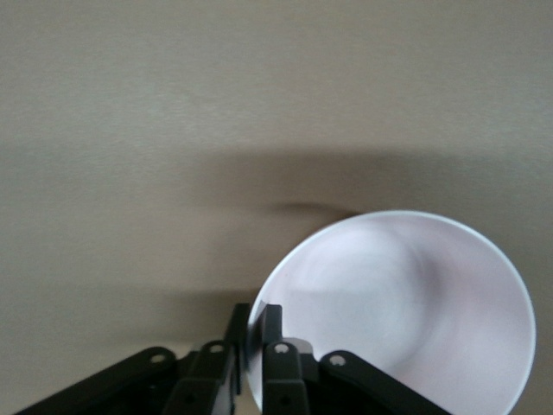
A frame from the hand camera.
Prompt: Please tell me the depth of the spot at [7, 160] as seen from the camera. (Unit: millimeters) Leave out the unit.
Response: 169

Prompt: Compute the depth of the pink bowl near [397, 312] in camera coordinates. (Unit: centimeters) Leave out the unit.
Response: 16.9

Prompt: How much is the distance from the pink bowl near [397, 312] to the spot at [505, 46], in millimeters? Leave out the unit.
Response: 140

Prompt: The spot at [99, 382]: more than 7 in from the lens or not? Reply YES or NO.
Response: NO.

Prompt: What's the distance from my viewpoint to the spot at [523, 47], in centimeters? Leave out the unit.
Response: 16.1

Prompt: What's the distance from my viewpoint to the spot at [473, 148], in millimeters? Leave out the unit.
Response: 169

